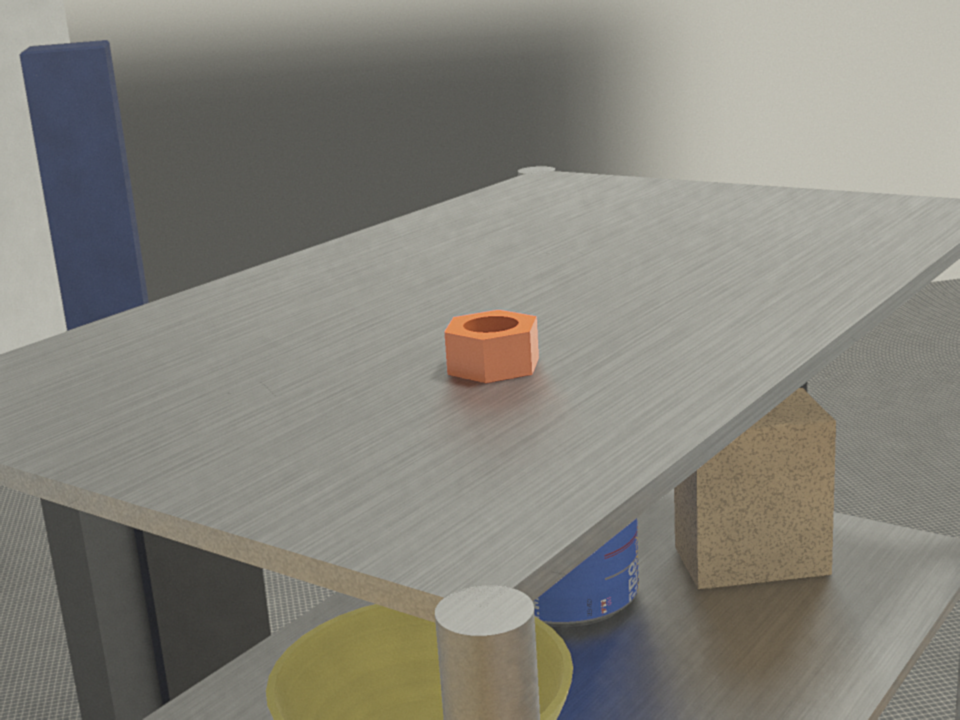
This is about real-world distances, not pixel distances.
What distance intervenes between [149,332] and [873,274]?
0.256 m

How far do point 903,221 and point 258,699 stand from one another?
0.326 m

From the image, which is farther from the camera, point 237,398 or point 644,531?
point 644,531

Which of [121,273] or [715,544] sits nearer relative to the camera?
[715,544]

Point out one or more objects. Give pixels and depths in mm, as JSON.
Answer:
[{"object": "box", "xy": [762, 501], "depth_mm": 573}]

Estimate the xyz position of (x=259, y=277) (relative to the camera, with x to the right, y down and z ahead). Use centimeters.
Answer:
(-8.7, -3.3, 51.4)

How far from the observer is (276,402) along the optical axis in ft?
1.238

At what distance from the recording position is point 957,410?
431.8 centimetres

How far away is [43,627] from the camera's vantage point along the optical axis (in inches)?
131.03

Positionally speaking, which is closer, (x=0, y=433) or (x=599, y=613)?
(x=0, y=433)

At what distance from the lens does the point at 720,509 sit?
1.877 ft

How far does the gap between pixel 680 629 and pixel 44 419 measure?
292 millimetres

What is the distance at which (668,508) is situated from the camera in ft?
2.182

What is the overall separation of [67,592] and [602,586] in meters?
1.424

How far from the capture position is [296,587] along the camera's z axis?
3.446 metres

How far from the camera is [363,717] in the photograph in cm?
49.8

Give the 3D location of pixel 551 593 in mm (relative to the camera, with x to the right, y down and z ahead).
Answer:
(30, 99, 552)

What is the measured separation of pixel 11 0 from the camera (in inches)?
212.82
